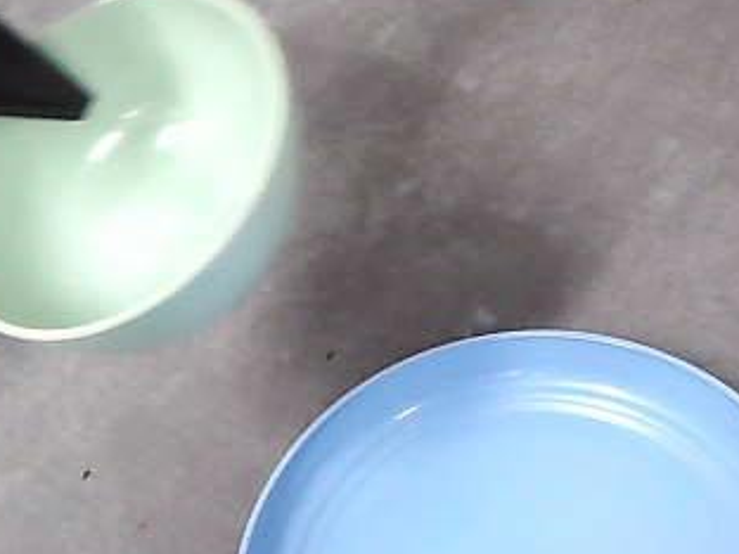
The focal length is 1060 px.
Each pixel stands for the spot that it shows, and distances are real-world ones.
> dist the spot at (x=226, y=107) to the spot at (x=31, y=226)?
~3.5 in
> Check: the spot at (x=31, y=226) nearer than 20 in to camera?
yes
> between the spot at (x=226, y=107) and the spot at (x=358, y=133) which is further from camera
the spot at (x=358, y=133)
> In this picture, how far from the camera is the spot at (x=235, y=484)?
~17.1 in
> Does the spot at (x=22, y=512) fall at a range of less than 30 in from the camera?
yes
